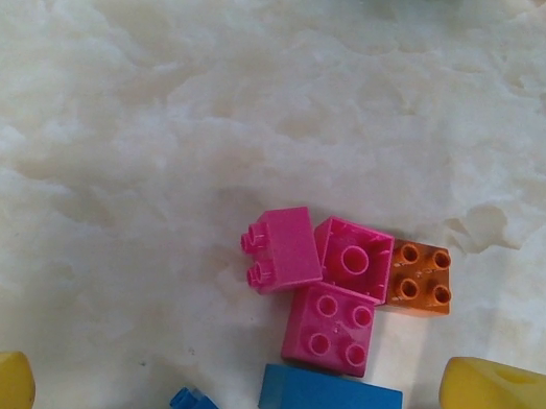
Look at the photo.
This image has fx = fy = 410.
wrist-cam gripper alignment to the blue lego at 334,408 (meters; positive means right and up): 0.037, -0.055
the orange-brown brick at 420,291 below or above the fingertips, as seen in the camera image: above
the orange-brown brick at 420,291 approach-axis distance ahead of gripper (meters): 0.084
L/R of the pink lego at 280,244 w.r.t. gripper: right
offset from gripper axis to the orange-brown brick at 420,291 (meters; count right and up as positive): 0.083, -0.035
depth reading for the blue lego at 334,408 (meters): 0.152
